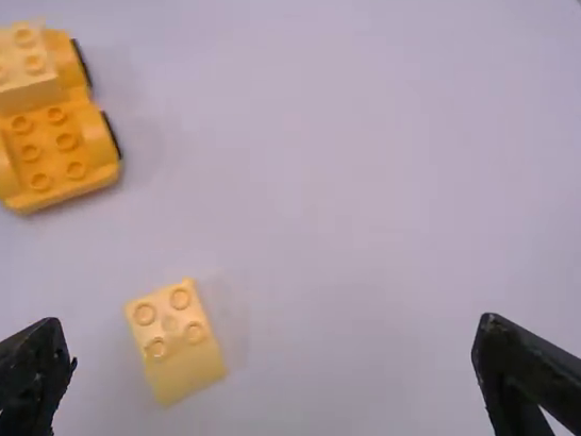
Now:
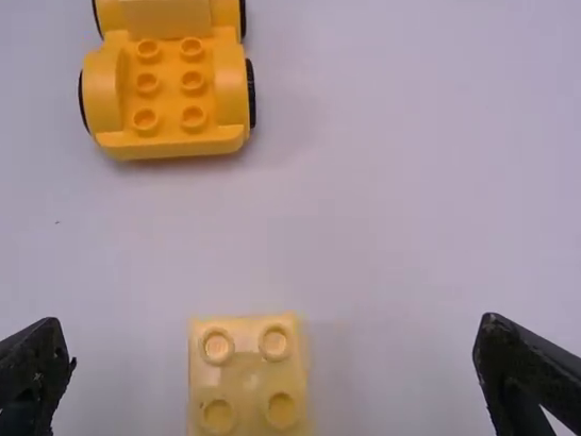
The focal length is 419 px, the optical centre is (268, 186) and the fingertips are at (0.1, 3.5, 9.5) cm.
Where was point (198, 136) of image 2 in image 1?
[83, 181]
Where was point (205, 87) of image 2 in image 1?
[77, 144]
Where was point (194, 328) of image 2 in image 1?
[127, 309]
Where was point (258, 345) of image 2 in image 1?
[170, 303]
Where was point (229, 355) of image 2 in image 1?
[154, 315]
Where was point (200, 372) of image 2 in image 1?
[138, 331]
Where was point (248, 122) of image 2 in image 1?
[117, 158]
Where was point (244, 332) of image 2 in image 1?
[159, 299]
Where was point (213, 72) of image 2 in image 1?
[80, 131]
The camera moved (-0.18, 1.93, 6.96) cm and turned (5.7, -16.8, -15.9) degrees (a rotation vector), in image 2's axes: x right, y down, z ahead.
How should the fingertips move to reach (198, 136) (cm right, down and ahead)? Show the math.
Same point in image 1: (83, 181)
Lens distortion: small
Corrected for the turn = (83, 181) rotated by (-5.7, 16.8, 15.9) degrees = (217, 191)
Shift in y = 191 - 136 = 55 px
Pixels from centre = 191 - 186 = 5 px
Depth = (focal length * move down - pixels from centre * move ahead) / shift = (419 * 1.93 - 5 * 6.96) / 55 = (808.67 - 34.8) / 55 = 773.87 / 55 = 14.1 cm
Right of the camera = (x - centre x) * depth / focal length = (198 - 268) * 14.1 / 419 = -2.4 cm
Down from the camera = (y - centre y) * depth / focal length = (136 - 186) * 14.1 / 419 = -1.7 cm
From the fingertips = (right, down, depth) - fingertips = (-2.4, -1.7, 14.1) - (0.1, 3.5, 9.5) = (-2.5, -5.2, 4.6) cm
Would the fingertips close on that exact spot? no
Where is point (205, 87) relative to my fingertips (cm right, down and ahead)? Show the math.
Same point in image 1: (77, 144)
Lens distortion: small
Corrected for the turn = (77, 144) rotated by (-5.7, 16.8, 15.9) degrees = (222, 157)
Shift in y = 157 - 87 = 70 px
Pixels from centre = 157 - 186 = -29 px
Depth = (focal length * move down - pixels from centre * move ahead) / shift = (419 * 1.93 - (-29) * 6.96) / 70 = (808.67 - (-201.84)) / 70 = 1010.51 / 70 = 14.4 cm
Right of the camera = (x - centre x) * depth / focal length = (205 - 268) * 14.4 / 419 = -2.2 cm
Down from the camera = (y - centre y) * depth / focal length = (87 - 186) * 14.4 / 419 = -3.4 cm
From the fingertips = (right, down, depth) - fingertips = (-2.2, -3.4, 14.4) - (0.1, 3.5, 9.5) = (-2.3, -6.9, 4.9) cm
Would the fingertips close on that exact spot? no
